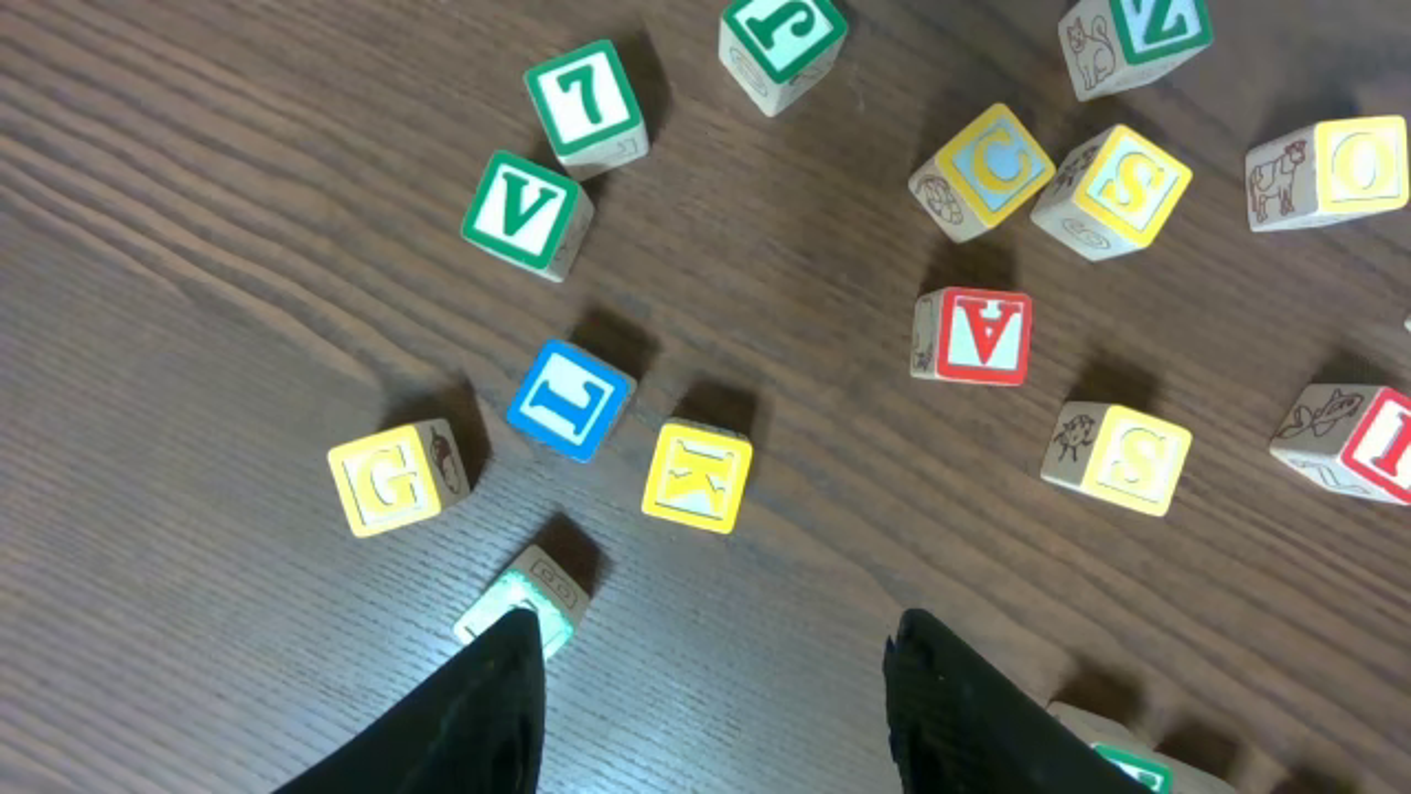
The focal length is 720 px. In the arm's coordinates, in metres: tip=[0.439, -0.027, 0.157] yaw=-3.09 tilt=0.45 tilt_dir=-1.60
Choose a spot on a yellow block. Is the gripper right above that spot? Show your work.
Yellow block: at (702, 455)
Spot straight below the gripper: (690, 500)
Gap right in the image ≈ 0.003 m
Gap up in the image ≈ 0.015 m
Image right, in the arm's axes = (cos(yaw), sin(yaw)) = (cos(-3.09), sin(-3.09)) = (-0.999, -0.052)
Image up, in the arm's axes = (-sin(yaw), cos(yaw)) = (0.052, -0.999)
Move = gap right × image right + gap up × image up = 0.003 × (-0.999, -0.052) + 0.015 × (0.052, -0.999) = (-0.002, -0.015) m
Goal = tip + move = (0.439, -0.027) + (-0.002, -0.015) = (0.437, -0.042) m
Length of the move = √((-0.002)² + (-0.015)²) = 0.015 m
Lined up (within 0.02 m)? 0.015 < 0.02, so yes
